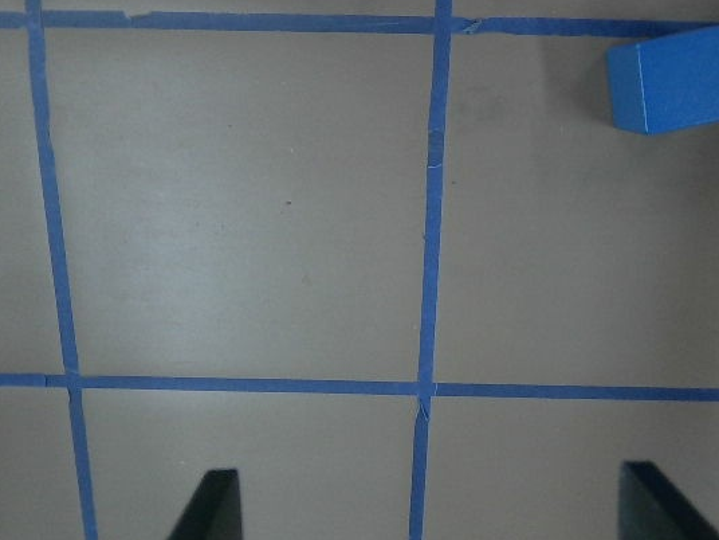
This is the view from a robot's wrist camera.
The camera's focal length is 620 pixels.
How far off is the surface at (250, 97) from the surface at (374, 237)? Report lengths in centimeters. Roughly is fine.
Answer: 12 cm
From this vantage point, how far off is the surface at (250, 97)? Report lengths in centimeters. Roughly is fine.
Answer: 38 cm
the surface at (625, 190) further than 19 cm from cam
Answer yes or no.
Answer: yes
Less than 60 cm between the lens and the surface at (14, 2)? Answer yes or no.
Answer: yes
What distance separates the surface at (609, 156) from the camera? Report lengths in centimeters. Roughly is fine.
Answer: 39 cm
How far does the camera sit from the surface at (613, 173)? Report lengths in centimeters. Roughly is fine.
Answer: 39 cm
